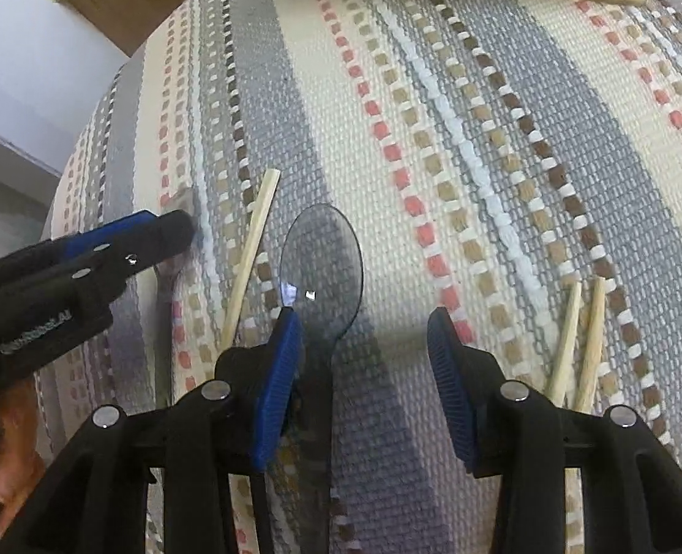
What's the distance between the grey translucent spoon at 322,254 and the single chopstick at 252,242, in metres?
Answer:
0.033 m
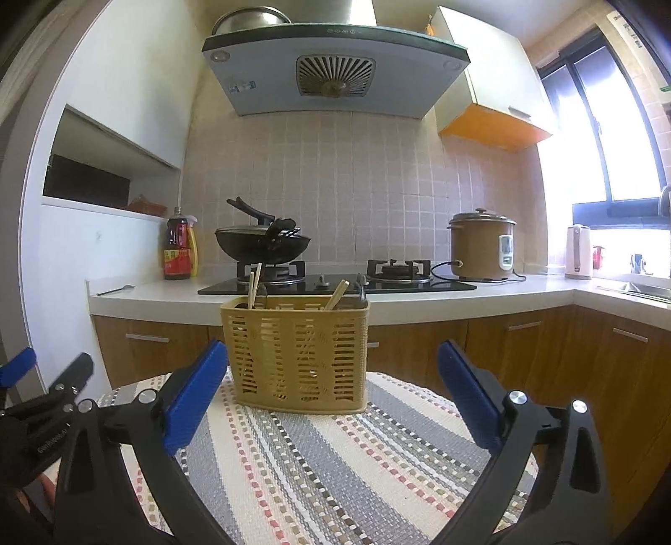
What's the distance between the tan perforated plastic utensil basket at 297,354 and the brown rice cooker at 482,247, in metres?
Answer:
0.774 m
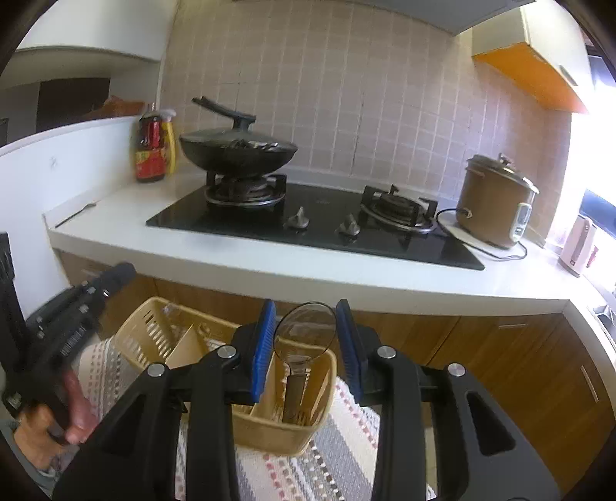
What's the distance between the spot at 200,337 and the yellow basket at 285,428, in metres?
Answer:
0.124 m
